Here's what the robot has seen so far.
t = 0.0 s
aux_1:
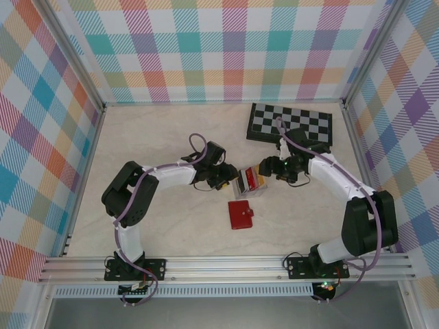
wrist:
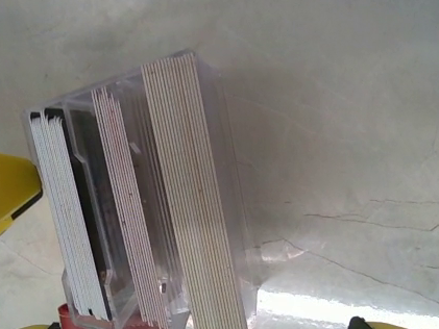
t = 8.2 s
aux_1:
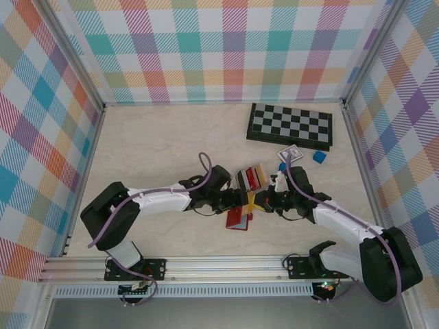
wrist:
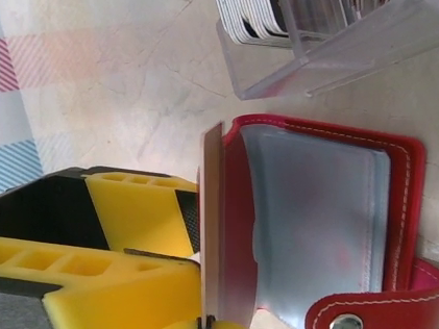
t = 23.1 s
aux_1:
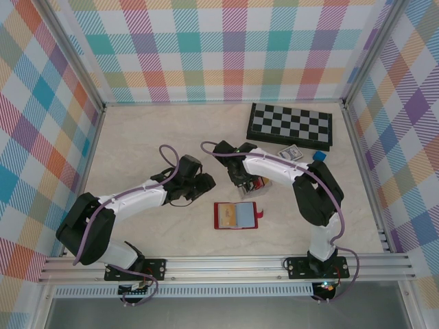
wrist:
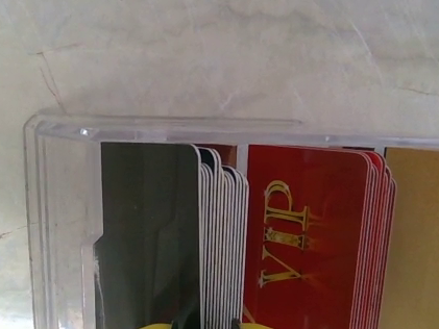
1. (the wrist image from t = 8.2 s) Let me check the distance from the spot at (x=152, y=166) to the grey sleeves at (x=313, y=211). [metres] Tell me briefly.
It comes to 0.163 m.
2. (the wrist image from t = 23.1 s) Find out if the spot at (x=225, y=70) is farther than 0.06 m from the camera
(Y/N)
Y
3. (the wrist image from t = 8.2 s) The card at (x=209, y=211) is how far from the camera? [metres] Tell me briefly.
Around 0.090 m.
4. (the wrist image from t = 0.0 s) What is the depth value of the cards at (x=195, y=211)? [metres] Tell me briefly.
0.113 m from the camera.
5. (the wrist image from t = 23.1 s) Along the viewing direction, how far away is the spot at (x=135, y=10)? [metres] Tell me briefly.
0.131 m from the camera.
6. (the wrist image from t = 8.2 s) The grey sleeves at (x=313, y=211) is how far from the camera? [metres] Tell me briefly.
Close to 0.160 m.
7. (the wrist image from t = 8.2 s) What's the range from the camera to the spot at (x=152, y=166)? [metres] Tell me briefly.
I'd estimate 0.298 m.
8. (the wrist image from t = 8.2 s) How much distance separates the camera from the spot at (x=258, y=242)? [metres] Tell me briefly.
The depth is 0.190 m.
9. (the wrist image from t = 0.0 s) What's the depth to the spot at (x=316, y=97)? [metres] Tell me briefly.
I'd estimate 0.169 m.
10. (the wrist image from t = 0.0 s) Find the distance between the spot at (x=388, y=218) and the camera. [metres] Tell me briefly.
The depth is 0.165 m.
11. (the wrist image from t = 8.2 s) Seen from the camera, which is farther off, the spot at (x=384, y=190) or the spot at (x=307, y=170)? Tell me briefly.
The spot at (x=307, y=170) is the farther one.
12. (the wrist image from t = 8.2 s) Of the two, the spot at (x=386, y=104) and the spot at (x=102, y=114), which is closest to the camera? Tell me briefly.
That's the spot at (x=386, y=104).
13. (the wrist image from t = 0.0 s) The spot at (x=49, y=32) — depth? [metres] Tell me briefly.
That's 0.222 m.
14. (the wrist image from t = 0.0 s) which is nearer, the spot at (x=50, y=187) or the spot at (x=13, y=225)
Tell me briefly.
The spot at (x=50, y=187).
